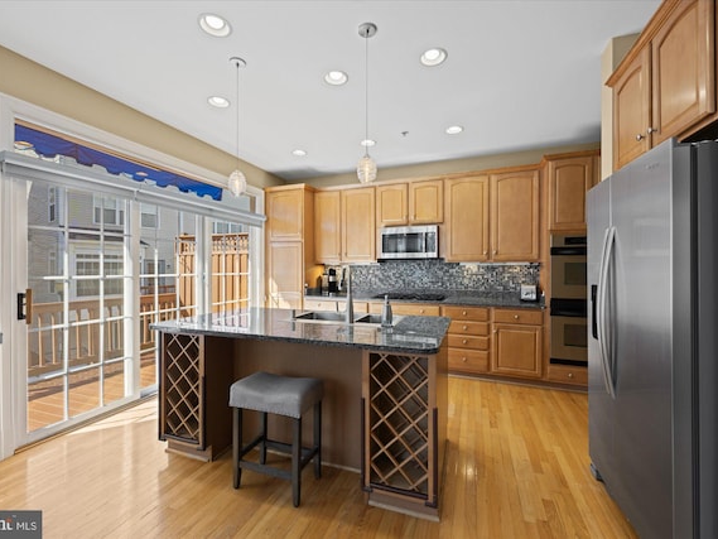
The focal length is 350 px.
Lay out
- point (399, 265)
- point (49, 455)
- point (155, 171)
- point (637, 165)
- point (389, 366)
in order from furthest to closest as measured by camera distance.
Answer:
1. point (399, 265)
2. point (155, 171)
3. point (49, 455)
4. point (389, 366)
5. point (637, 165)

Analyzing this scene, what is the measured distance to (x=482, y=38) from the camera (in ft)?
6.94

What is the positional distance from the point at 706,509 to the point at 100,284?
12.4 ft

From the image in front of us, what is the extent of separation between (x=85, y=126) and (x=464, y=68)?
110 inches

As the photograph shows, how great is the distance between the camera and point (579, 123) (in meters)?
3.35

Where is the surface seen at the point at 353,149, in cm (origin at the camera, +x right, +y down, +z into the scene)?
(-6, -139, 407)

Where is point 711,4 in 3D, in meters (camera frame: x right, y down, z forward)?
(1.32, -0.99, 1.32)

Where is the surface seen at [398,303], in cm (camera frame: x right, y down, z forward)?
(46, 40, 414)

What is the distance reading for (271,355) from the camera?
2.33 metres

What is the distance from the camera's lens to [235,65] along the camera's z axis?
7.79ft

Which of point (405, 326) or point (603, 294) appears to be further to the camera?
point (405, 326)

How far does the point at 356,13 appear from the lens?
75.2 inches

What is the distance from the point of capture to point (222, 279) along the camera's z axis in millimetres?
4243

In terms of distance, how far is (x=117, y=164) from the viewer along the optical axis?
9.61ft

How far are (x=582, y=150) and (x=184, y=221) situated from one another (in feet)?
13.7

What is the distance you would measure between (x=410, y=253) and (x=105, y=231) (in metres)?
3.11

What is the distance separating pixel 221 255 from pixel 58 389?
1.99 m

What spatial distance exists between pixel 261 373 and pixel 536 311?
283 cm

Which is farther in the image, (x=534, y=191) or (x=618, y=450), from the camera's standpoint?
(x=534, y=191)

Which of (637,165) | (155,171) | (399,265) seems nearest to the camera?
(637,165)

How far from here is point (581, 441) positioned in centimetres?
252

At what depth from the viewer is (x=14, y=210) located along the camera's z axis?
2261 mm

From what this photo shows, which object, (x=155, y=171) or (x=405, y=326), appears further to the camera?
(x=155, y=171)
